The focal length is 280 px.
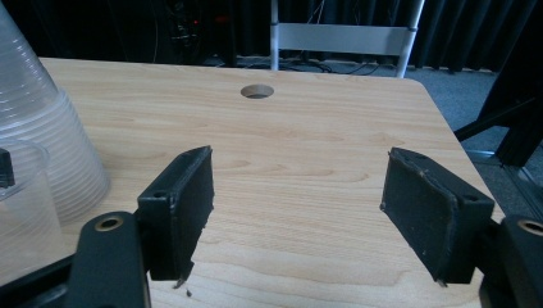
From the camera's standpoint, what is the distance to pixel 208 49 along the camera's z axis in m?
2.075

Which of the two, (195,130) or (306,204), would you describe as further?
(195,130)

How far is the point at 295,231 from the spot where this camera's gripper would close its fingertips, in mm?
118

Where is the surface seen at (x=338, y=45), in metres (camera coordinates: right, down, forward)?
(0.392, -0.623, 1.588)

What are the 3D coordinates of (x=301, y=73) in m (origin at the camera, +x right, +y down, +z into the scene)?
(0.053, -0.135, 0.467)

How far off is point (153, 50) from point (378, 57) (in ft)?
5.067

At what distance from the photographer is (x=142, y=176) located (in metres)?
0.269

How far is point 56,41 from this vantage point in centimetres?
128.7

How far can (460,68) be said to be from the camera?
1.922 metres

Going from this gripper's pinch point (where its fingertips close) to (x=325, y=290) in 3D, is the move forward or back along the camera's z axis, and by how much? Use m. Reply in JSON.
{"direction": "forward", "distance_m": 0.069}

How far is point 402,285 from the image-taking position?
0.183m

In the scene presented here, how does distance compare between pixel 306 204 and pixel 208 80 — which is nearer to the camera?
pixel 306 204

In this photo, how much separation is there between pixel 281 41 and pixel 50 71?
1.333 meters

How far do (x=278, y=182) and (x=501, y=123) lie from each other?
1249mm

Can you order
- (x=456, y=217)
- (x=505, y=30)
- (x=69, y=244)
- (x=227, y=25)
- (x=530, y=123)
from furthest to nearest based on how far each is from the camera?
(x=505, y=30) → (x=227, y=25) → (x=530, y=123) → (x=69, y=244) → (x=456, y=217)

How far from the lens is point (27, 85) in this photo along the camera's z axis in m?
0.175

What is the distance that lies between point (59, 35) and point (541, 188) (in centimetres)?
212.4

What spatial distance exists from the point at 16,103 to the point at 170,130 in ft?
0.547

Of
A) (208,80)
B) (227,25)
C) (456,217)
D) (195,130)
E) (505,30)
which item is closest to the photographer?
(456,217)

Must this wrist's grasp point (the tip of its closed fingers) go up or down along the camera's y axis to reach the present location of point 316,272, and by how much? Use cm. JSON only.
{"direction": "down", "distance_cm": 7.3}

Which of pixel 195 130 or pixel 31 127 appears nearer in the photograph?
pixel 31 127

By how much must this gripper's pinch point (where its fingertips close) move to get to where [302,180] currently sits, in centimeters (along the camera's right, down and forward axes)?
(2.2, 1.6, 15.1)

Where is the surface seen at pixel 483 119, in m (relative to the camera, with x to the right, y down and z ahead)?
(0.852, -0.138, 1.102)

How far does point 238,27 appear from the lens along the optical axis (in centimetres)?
210.7

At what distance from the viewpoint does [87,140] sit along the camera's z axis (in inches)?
8.89

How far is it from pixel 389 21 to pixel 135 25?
159.2 cm

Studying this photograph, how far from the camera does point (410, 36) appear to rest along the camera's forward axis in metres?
1.439
